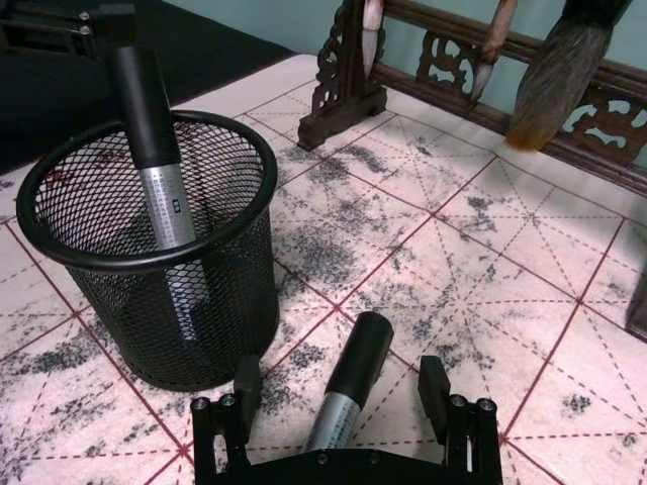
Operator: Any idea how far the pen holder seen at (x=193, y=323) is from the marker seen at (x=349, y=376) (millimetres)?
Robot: 73
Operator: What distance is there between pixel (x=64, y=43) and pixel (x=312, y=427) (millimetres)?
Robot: 230
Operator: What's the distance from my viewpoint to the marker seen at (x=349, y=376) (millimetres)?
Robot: 178
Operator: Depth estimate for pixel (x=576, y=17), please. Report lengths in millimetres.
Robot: 181
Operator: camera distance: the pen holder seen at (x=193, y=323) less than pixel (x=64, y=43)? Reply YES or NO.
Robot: YES.
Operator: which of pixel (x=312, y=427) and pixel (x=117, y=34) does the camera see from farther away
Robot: pixel (x=117, y=34)
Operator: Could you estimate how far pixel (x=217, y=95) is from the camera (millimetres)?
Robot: 382
